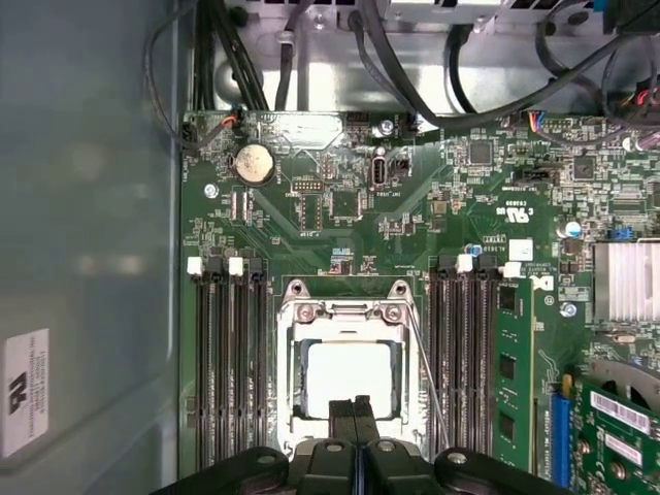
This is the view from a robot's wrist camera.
the surface at (328, 389) depth from viewpoint (cm): 21.1
the surface at (100, 197) depth (cm): 14.5
depth reading for the cpu cover near (343, 309) (cm): 21.4
